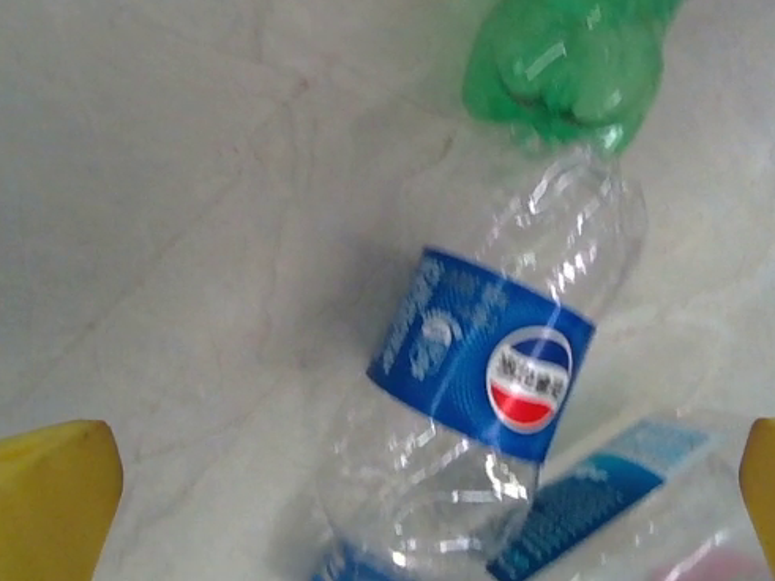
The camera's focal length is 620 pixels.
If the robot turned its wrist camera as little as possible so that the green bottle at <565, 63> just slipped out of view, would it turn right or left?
Left
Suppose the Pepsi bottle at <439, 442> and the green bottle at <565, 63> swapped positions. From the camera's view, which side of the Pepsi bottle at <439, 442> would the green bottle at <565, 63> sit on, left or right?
Left
